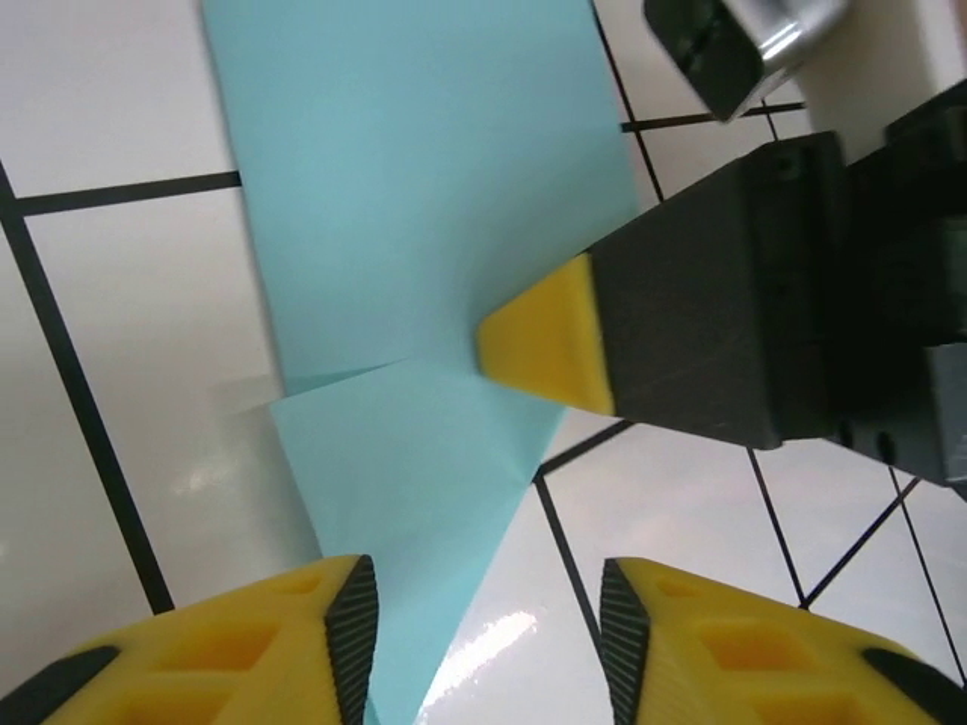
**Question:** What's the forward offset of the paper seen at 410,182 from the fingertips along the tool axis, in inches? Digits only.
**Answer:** 4.2

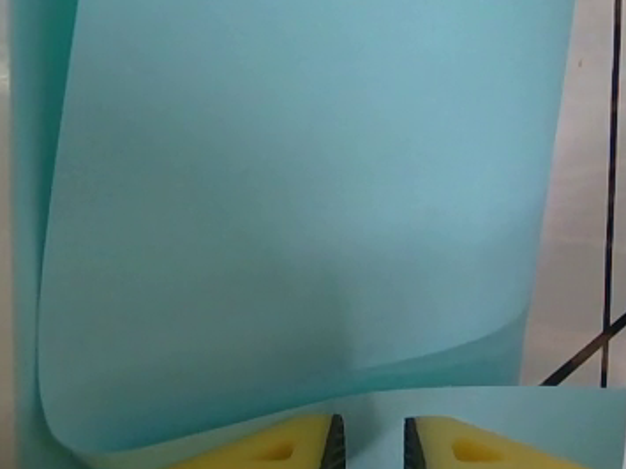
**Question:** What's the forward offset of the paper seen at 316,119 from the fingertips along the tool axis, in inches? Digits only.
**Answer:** 0.7

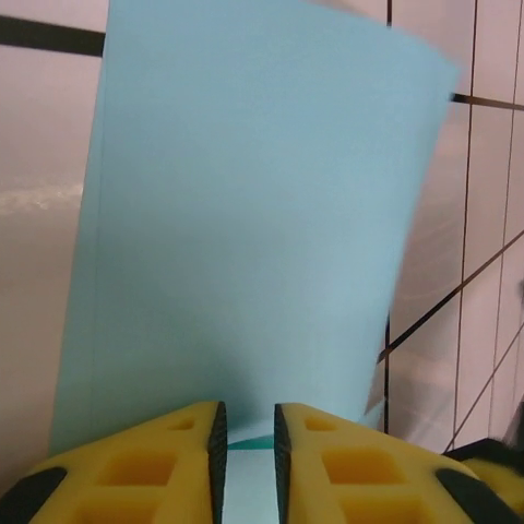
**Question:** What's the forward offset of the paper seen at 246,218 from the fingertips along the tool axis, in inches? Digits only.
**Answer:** 1.1

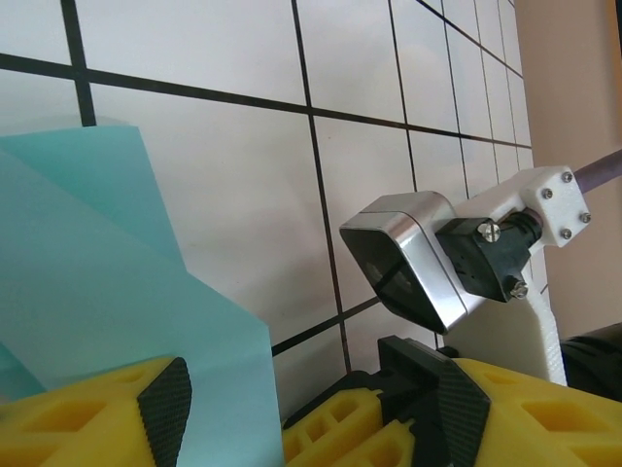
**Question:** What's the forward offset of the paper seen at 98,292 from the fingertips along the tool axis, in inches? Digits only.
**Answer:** 0.6

